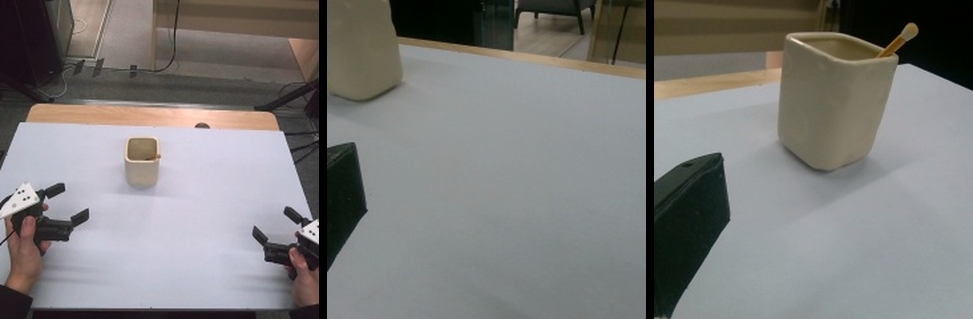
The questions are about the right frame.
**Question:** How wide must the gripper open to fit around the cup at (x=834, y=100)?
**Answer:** Best guess: 9.8 cm.

